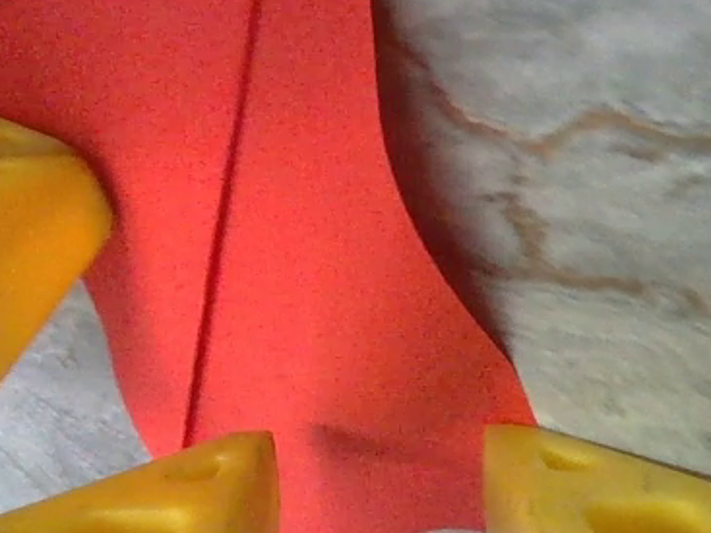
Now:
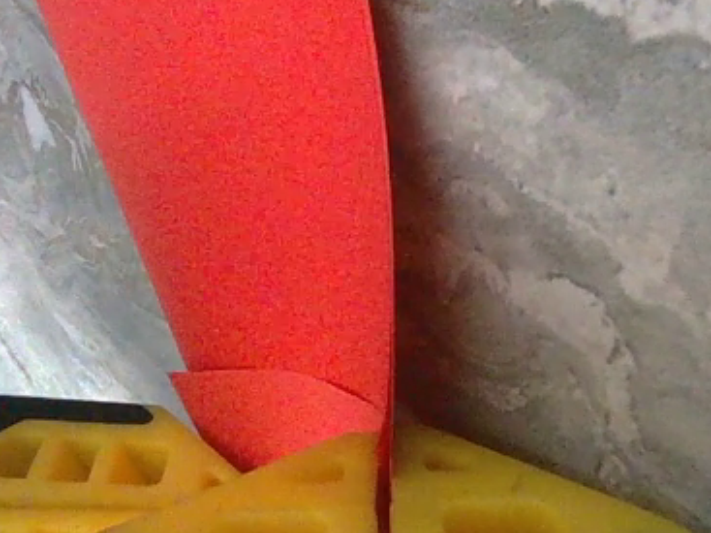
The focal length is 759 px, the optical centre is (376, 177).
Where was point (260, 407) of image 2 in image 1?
[40, 58]
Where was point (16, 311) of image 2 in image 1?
out of view
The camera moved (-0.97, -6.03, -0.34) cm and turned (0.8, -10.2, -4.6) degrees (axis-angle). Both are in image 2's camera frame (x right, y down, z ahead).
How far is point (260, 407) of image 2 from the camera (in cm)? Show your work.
In image 1: (40, 58)
Lens distortion: small
Without the rotation = (40, 58) rotated by (-0.8, 10.2, 4.6) degrees = (201, 56)
Disparity in y = 56 - 407 = -351 px
Pixels from centre = 56 - 177 = -121 px
Depth = (focal length * move down - pixels from centre * move ahead) / disparity = (759 * (-6.03) - (-121) * (-0.34)) / (-351) = (-4576.77 - 41.14) / (-351) = -4617.91 / (-351) = 13.2 cm
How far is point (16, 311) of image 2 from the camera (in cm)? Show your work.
In image 1: out of view, so can't triangulate
Estimated depth: about 30.9 cm
